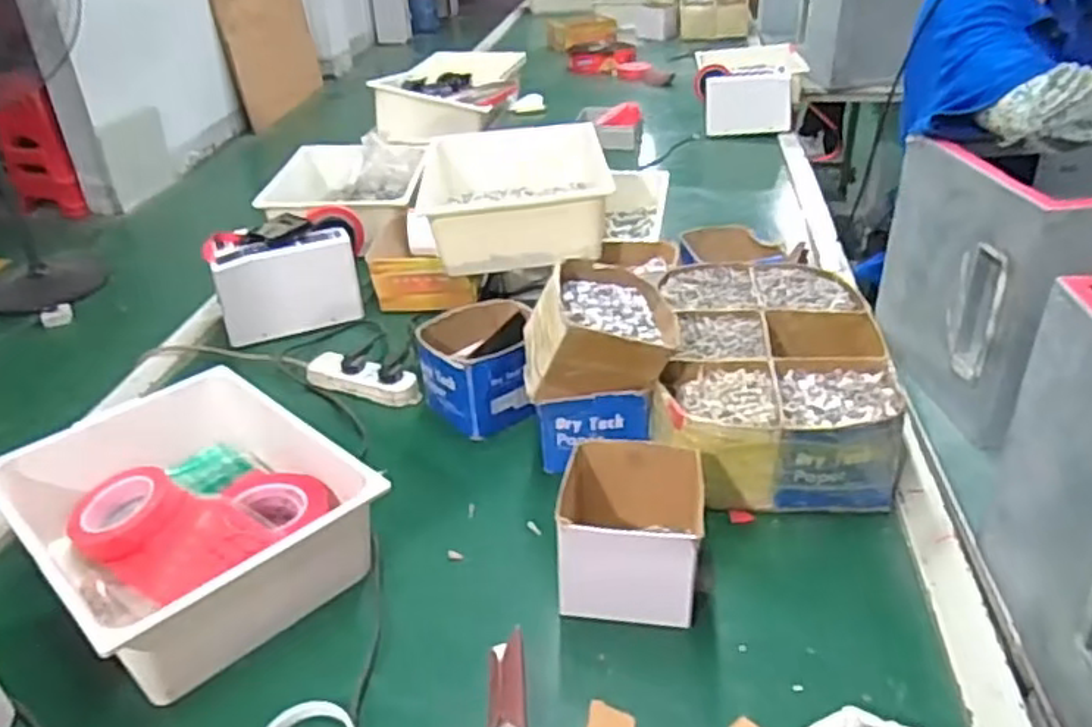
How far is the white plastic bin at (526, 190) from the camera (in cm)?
135.6
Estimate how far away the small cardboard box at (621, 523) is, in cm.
82.8
